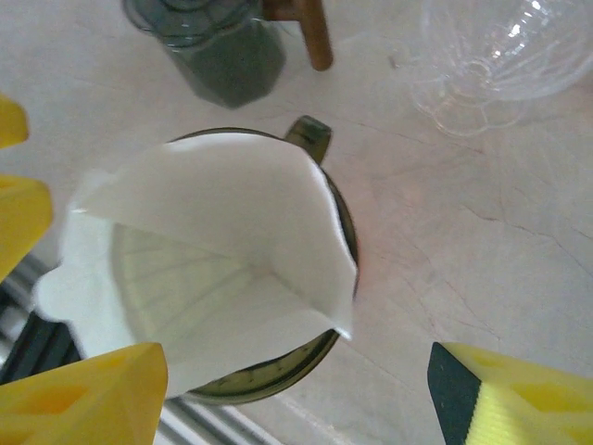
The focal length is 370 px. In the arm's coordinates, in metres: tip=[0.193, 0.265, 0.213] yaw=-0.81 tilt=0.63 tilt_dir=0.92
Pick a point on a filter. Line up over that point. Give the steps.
Filter: pixel (213, 232)
Spot straight below the gripper: (310, 339)
Error right in the picture ≈ -0.045 m
Error up in the picture ≈ 0.044 m
Picture right, in the arm's axes = (cos(yaw), sin(yaw)) = (cos(-0.81), sin(-0.81)) = (0.689, -0.724)
Picture up, in the arm's axes = (-sin(yaw), cos(yaw)) = (0.724, 0.689)
Move = error right × picture right + error up × picture up = -0.045 × (0.689, -0.724) + 0.044 × (0.724, 0.689) = (0.001, 0.063) m
Target = tip + move = (0.193, 0.265) + (0.001, 0.063) = (0.194, 0.328) m
Distance to move = √(0.001² + 0.063²) = 0.063 m
Lined up to begin with (within 0.02 m)? 0.063 ≥ 0.02, so no
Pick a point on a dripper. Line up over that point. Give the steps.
Dripper: pixel (309, 133)
Spot straight below the gripper: (310, 339)
Error right in the picture ≈ 0.001 m
Error up in the picture ≈ 0.082 m
Picture right, in the arm's axes = (cos(yaw), sin(yaw)) = (cos(-0.81), sin(-0.81)) = (0.689, -0.724)
Picture up, in the arm's axes = (-sin(yaw), cos(yaw)) = (0.724, 0.689)
Move = error right × picture right + error up × picture up = 0.001 × (0.689, -0.724) + 0.082 × (0.724, 0.689) = (0.060, 0.056) m
Target = tip + move = (0.193, 0.265) + (0.060, 0.056) = (0.253, 0.321) m
Distance to move = √(0.060² + 0.056²) = 0.082 m
Lined up to begin with (within 0.02 m)? 0.082 ≥ 0.02, so no
